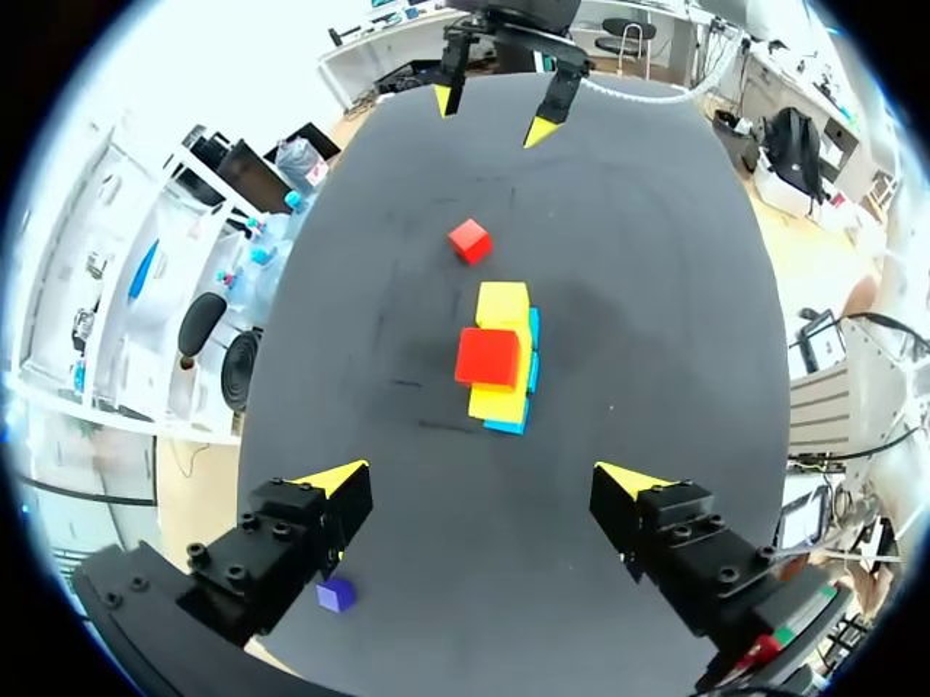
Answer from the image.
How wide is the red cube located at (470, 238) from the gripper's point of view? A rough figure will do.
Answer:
Looks like 4 cm.
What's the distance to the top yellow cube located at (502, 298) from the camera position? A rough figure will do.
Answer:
I'd say 20 cm.
